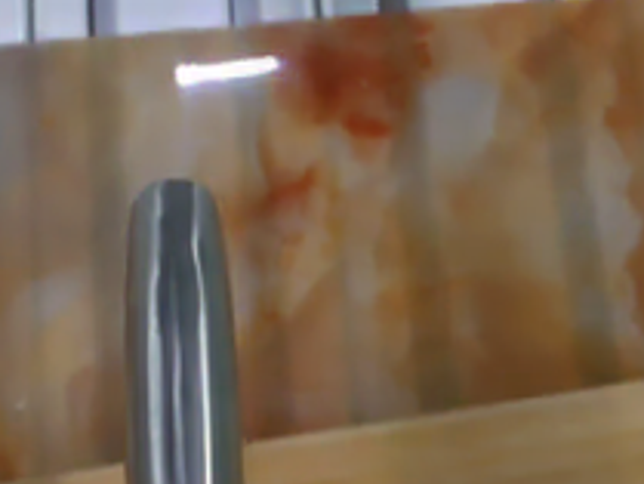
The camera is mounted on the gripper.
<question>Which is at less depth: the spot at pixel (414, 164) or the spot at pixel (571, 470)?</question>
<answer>the spot at pixel (571, 470)</answer>
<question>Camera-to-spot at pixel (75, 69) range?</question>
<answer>386 millimetres</answer>
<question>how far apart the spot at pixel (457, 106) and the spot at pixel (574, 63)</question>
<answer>33 millimetres</answer>
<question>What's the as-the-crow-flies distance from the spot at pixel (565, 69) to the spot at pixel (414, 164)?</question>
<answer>49 millimetres</answer>
